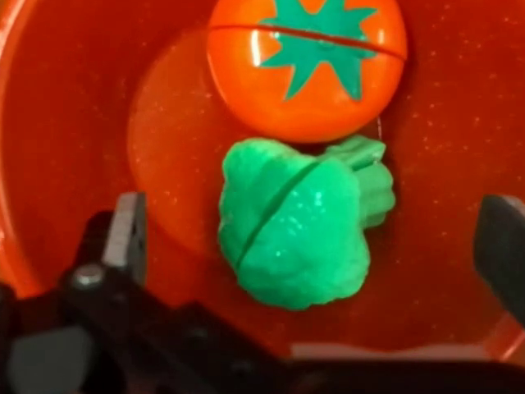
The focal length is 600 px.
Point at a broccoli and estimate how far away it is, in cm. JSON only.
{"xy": [296, 228], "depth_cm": 15.6}
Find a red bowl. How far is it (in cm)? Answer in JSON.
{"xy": [62, 97], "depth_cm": 18.0}
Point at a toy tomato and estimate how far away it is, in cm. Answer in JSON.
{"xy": [310, 71], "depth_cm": 16.7}
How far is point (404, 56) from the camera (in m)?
0.174
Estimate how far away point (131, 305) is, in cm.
10.7
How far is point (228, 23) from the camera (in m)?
0.173
